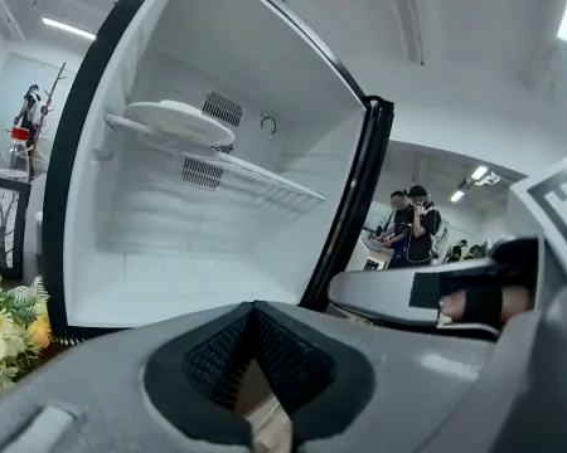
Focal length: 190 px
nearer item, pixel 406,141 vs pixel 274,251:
pixel 274,251
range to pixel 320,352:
65 mm
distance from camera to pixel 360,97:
312 mm
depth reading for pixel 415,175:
3762 mm
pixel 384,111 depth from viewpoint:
318 mm
